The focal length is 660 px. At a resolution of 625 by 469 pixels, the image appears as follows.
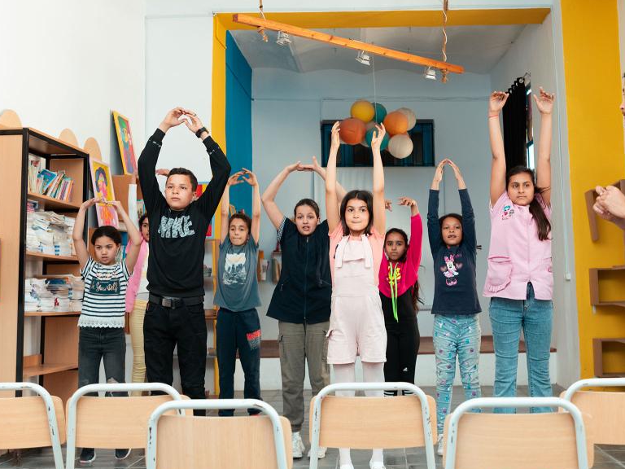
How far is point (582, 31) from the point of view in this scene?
563 centimetres

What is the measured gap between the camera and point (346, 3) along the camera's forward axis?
20.4 feet

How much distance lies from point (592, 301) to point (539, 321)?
8.04 ft

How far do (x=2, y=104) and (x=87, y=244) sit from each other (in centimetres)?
111

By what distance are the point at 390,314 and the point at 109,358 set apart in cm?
171

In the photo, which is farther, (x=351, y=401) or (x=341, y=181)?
(x=341, y=181)

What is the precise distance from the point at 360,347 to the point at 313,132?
6.30m

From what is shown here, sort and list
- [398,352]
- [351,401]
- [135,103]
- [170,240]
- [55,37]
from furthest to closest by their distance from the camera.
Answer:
[135,103] → [55,37] → [398,352] → [170,240] → [351,401]

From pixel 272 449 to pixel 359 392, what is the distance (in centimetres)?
301

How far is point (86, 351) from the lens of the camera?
13.0 ft

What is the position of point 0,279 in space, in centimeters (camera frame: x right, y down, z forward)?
(-176, 26, 385)

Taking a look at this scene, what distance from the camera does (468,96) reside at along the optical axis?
9.20 metres

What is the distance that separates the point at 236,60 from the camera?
25.3 feet

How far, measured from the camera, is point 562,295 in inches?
232

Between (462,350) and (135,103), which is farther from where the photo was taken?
(135,103)

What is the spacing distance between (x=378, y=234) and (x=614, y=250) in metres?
3.15

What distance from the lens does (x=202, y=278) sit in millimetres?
3379

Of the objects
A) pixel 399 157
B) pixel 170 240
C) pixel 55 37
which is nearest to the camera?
pixel 170 240

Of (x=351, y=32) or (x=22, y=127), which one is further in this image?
(x=351, y=32)

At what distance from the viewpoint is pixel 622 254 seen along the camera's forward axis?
547 cm

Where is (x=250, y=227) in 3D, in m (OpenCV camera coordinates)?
(-0.38, -0.04, 4.15)

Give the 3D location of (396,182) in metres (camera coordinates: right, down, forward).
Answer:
(1.16, -0.71, 9.08)

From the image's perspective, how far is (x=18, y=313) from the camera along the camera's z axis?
383 centimetres
